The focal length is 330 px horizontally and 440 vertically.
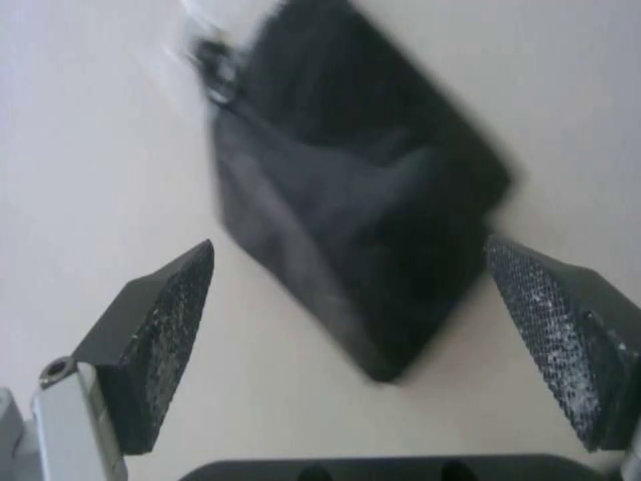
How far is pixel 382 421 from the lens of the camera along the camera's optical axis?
0.580 metres

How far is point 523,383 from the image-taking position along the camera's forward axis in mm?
495

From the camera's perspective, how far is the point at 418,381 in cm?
53.4

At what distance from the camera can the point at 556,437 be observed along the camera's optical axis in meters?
0.509

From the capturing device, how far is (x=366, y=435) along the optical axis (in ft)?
1.962

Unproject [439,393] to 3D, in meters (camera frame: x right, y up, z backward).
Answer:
(0.196, -0.192, -0.536)

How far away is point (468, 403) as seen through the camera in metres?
0.529

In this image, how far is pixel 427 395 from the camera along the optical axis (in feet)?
1.779

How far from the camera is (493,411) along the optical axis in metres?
0.524

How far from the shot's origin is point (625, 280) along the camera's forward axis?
391 mm
